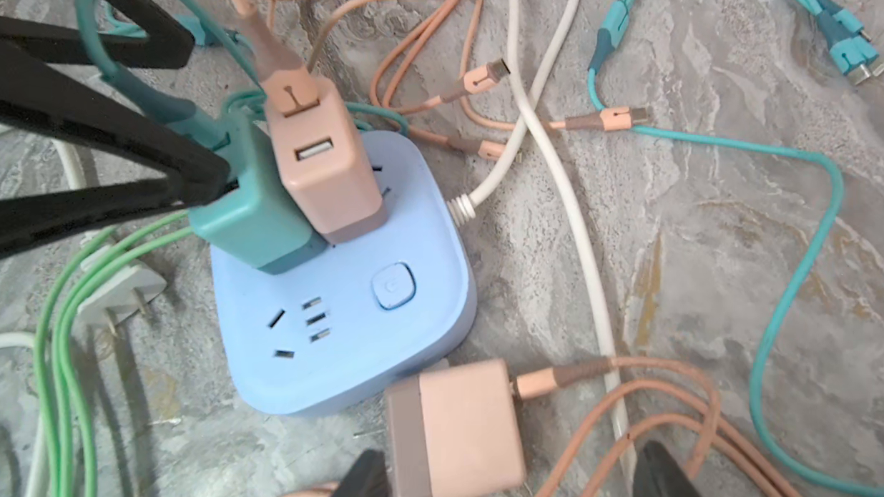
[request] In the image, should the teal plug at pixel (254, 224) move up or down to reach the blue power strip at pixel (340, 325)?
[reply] Down
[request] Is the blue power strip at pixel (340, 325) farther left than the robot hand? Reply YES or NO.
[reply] YES
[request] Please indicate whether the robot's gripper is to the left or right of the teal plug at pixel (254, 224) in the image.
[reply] Right
